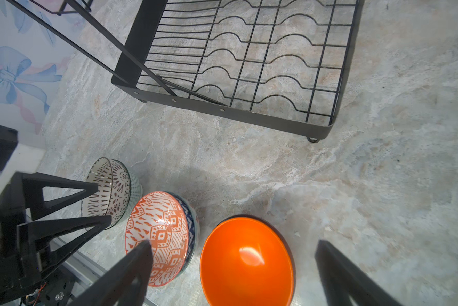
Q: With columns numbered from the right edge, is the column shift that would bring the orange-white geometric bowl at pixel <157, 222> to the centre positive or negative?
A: Negative.
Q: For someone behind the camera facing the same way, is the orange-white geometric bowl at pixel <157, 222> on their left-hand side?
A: Yes.
